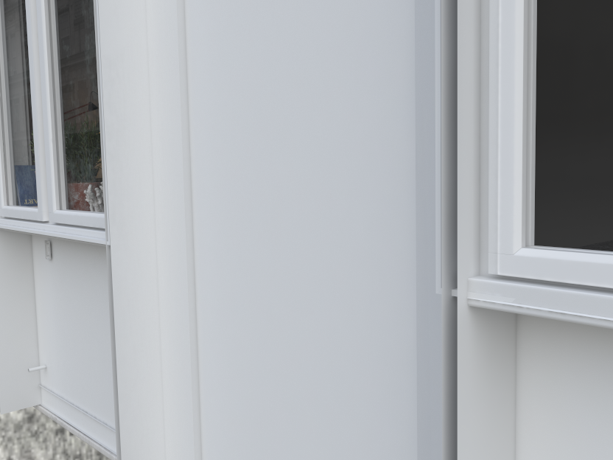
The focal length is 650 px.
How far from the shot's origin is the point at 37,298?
9.02 feet

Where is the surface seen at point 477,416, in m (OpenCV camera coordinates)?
(0.27, 0.30, 1.06)

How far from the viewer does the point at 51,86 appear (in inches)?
85.3

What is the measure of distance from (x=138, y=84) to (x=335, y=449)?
114 centimetres

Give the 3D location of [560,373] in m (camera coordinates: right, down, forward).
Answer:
(0.41, 0.23, 1.08)

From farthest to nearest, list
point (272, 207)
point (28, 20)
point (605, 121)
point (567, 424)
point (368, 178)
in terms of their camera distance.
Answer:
point (605, 121) > point (28, 20) > point (272, 207) > point (368, 178) > point (567, 424)

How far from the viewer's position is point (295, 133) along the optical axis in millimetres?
1495

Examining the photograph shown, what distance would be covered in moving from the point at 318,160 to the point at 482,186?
1.62 feet

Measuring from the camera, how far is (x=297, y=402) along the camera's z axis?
1.57 metres

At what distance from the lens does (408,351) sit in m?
1.31

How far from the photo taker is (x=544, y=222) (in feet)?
20.0

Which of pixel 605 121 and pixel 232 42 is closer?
pixel 232 42

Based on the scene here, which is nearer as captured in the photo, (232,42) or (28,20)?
(232,42)

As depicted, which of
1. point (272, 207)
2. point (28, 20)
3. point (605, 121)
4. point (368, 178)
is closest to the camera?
point (368, 178)

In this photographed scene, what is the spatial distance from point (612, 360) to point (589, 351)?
0.04 metres

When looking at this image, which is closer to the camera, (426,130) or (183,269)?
(426,130)

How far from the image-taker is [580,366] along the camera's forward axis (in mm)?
1055

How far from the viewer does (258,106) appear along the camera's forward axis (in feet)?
5.19

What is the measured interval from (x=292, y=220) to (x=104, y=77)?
2.34 feet

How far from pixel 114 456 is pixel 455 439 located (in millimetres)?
1588

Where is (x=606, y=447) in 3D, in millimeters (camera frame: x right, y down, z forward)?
(468, 341, 1037)

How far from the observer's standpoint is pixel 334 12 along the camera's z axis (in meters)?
1.38

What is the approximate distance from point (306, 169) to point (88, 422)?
1559 millimetres
